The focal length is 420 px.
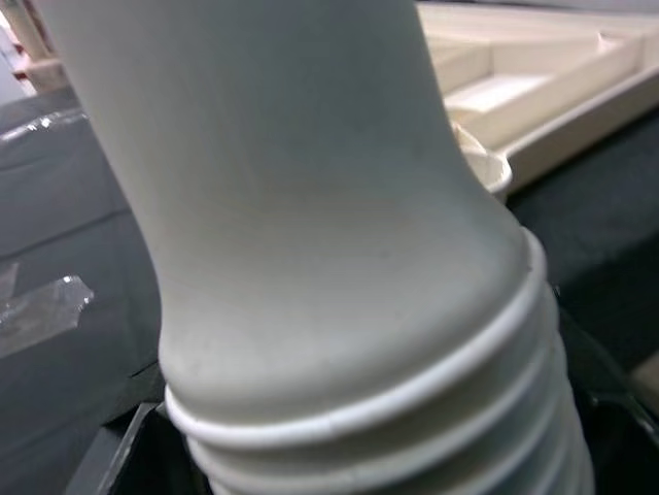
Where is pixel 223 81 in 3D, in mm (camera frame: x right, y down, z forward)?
(-12, -18, 45)

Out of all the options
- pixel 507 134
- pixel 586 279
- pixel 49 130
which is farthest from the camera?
pixel 49 130

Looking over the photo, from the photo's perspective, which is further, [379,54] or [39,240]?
[39,240]

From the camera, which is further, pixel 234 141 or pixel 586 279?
pixel 586 279

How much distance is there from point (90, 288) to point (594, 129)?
0.372 meters

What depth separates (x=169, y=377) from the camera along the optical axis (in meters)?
0.061

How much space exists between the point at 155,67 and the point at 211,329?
32mm

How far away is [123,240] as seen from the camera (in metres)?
0.336

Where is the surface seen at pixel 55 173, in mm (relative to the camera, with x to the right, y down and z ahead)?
(-313, -86, 471)

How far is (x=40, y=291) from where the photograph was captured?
11.94 inches

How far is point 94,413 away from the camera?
0.703 ft

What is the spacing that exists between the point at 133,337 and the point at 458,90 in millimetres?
388

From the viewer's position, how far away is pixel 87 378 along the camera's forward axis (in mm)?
233

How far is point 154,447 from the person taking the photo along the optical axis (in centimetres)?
6.5

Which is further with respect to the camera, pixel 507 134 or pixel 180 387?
pixel 507 134

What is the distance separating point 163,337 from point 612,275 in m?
0.243

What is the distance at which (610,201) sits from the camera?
0.251 metres

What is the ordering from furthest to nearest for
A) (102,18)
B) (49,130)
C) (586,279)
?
1. (49,130)
2. (586,279)
3. (102,18)

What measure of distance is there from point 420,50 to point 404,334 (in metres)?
0.036

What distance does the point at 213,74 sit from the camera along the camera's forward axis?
0.045 m

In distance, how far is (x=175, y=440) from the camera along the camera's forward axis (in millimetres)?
67

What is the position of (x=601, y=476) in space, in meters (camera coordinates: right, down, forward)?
(0.040, 0.033, 0.061)
